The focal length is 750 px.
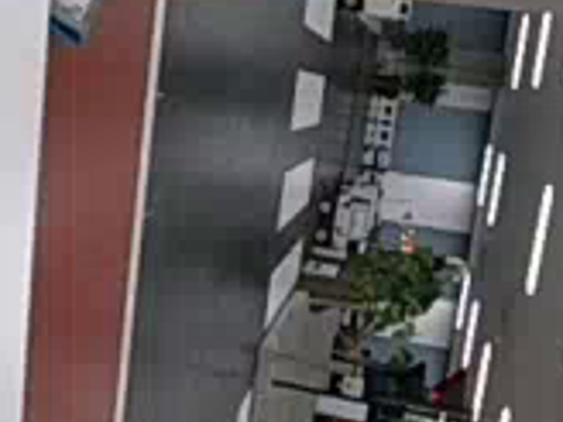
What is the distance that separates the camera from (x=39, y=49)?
1.586 feet

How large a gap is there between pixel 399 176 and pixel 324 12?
6.17 m

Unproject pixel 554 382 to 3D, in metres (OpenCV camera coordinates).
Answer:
(2.450, 1.545, 6.803)

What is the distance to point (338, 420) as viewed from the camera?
1200.8 cm

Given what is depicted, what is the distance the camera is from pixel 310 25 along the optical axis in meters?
6.86

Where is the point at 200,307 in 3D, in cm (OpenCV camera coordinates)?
(-49.3, 58.2, 451.7)

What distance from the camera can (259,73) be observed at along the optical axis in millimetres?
5055

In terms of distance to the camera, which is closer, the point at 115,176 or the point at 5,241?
the point at 5,241

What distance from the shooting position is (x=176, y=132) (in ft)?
11.72

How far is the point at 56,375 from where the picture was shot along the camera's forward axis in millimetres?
2882

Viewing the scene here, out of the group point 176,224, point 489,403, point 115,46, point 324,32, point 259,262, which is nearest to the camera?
point 115,46

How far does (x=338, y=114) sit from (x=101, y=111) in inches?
285.49

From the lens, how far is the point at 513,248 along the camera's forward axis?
999.6cm

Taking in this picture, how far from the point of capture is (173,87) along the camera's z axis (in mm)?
3429

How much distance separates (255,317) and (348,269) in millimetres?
3257

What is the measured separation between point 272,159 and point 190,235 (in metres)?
2.14

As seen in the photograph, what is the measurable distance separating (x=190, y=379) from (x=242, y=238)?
47.87 inches

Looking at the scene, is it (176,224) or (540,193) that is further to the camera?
(540,193)

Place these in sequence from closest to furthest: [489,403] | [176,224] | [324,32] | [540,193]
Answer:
[176,224] < [324,32] < [540,193] < [489,403]

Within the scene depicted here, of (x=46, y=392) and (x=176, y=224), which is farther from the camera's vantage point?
(x=176, y=224)

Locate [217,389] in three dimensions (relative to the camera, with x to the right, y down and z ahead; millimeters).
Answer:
(-460, 1278, 5345)

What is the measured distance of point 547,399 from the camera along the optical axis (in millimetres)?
6980

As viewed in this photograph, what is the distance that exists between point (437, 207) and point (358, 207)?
3848mm
